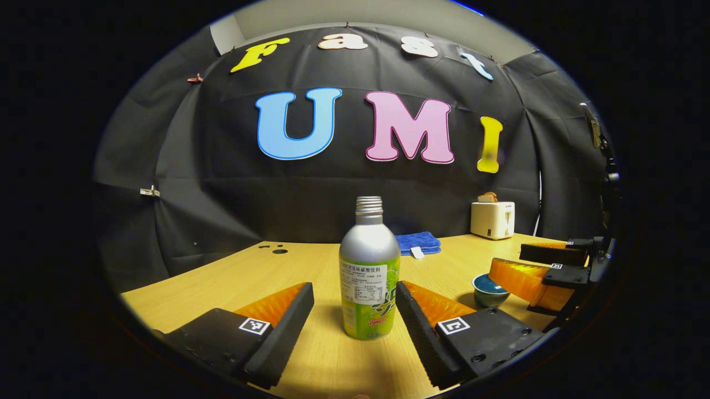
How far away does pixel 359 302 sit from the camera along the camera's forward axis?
0.156m

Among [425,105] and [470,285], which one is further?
[425,105]

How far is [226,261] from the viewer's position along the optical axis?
16.72 inches

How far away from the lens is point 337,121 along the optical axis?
0.587 m

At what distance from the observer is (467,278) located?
0.321 meters

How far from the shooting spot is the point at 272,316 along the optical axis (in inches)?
3.12

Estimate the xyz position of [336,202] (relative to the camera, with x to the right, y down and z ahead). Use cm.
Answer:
(-6.6, -0.1, 65.4)

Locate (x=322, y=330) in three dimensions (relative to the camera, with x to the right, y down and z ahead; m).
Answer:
(-0.046, 0.210, 0.190)

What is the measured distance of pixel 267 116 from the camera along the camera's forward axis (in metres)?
0.551

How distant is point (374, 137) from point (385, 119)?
91 millimetres

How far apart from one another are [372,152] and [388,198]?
0.676ft

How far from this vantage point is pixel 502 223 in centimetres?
57.2

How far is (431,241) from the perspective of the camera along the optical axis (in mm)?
595

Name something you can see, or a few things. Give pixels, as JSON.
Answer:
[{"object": "teacup", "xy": [488, 289]}]

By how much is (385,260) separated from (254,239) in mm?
684

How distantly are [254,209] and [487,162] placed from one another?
108.7cm

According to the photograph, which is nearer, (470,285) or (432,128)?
(470,285)
